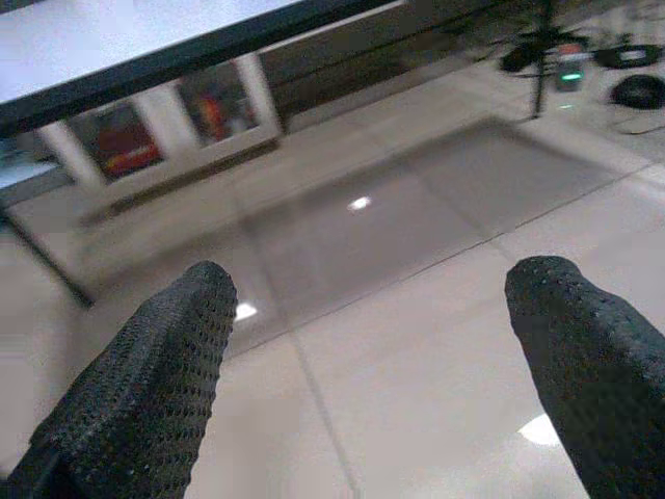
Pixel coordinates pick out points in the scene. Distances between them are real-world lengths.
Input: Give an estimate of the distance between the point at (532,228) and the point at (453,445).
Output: About 56.3 centimeters
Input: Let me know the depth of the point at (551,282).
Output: About 8.2 centimeters
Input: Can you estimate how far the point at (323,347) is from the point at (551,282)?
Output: About 87.9 centimeters
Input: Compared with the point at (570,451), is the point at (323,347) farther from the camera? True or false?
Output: True
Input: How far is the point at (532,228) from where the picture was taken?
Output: About 103.4 centimeters
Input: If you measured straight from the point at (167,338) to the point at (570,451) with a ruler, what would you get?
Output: About 7.4 centimeters
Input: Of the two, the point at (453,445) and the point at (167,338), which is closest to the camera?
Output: The point at (167,338)
